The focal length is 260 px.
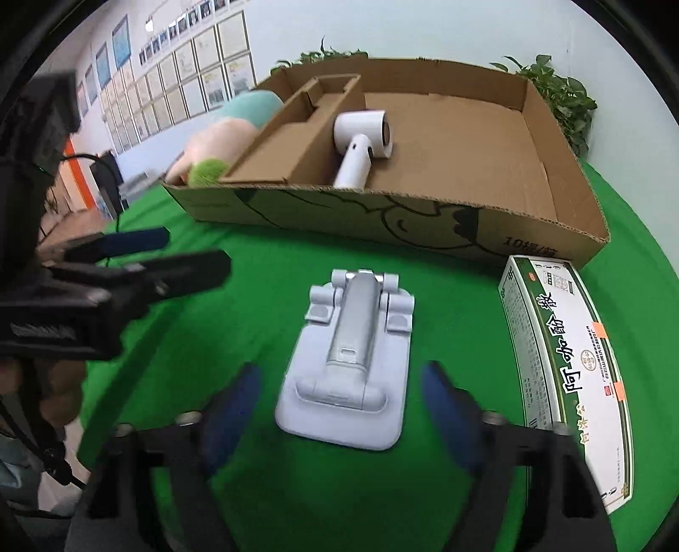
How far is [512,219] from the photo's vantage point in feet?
0.45

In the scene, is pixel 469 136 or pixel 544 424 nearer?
pixel 544 424

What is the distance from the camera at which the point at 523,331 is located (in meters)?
0.13

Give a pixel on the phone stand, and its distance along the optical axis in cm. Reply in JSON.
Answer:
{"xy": [346, 365], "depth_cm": 12.1}

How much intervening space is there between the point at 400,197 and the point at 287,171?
0.358 feet

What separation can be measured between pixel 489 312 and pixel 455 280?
38mm

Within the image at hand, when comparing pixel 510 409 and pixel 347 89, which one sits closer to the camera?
pixel 510 409

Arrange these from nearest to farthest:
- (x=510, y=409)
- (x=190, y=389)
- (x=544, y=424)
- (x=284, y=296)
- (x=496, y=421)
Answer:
(x=496, y=421)
(x=544, y=424)
(x=510, y=409)
(x=190, y=389)
(x=284, y=296)

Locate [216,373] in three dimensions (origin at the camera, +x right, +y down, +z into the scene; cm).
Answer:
(-8.3, 5.3, 15.7)

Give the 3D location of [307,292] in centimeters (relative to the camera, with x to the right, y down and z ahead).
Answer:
(-2.4, -0.1, 19.7)

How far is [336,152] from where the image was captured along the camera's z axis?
0.882 ft

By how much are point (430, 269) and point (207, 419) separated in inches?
7.31

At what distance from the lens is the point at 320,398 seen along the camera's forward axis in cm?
11.7

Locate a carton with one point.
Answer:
[565, 365]

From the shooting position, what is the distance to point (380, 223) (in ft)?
0.65

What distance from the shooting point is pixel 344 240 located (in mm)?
234

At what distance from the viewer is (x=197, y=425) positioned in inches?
2.48

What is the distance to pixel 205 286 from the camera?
0.345ft

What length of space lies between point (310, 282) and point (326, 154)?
5.72 inches
